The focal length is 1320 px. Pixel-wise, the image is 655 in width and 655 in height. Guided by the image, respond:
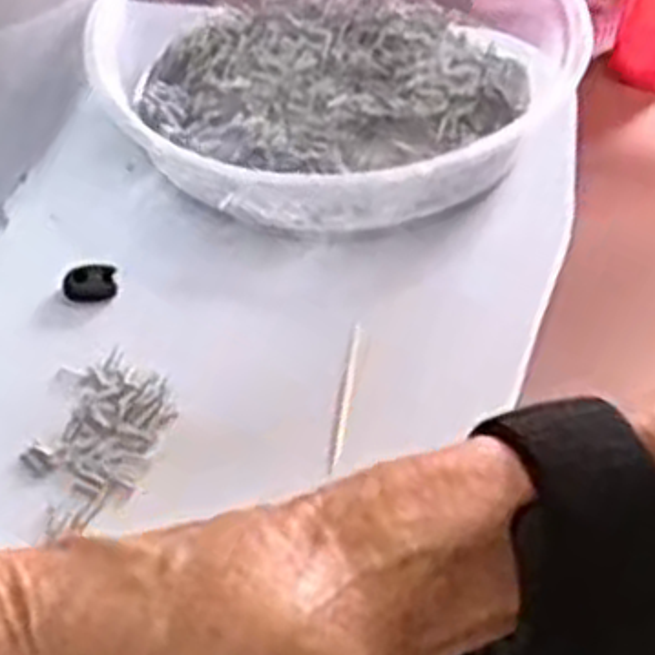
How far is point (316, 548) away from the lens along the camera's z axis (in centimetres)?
24.1

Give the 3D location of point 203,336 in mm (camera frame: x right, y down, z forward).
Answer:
(-41, 3, 437)

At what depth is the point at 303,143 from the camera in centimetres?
50.5

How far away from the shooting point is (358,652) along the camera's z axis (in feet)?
0.77

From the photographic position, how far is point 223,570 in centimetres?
23.5

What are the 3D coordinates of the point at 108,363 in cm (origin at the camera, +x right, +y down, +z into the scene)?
(-7.2, 1.2, 42.9)

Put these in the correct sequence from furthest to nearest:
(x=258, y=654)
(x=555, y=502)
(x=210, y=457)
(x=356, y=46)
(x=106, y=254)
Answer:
(x=356, y=46) → (x=106, y=254) → (x=210, y=457) → (x=555, y=502) → (x=258, y=654)

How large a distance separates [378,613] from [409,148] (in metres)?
0.29

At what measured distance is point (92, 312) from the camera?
0.45 m

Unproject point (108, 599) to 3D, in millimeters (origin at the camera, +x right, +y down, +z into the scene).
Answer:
(-39, 48, 233)

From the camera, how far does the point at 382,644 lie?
0.777 feet

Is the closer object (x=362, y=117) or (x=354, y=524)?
(x=354, y=524)

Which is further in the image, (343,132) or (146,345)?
(343,132)

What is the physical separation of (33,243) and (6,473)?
0.347 ft

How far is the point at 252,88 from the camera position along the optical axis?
0.53 metres

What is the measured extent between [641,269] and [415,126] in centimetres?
121.0

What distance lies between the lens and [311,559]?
239 millimetres

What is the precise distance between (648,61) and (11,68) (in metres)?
1.49

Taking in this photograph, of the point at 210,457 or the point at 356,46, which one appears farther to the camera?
the point at 356,46

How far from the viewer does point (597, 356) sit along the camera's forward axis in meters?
1.59

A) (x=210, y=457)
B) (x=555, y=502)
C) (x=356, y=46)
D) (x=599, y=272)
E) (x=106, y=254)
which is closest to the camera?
(x=555, y=502)

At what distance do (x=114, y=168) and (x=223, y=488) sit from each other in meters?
0.16

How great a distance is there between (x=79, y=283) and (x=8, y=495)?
8.7 cm
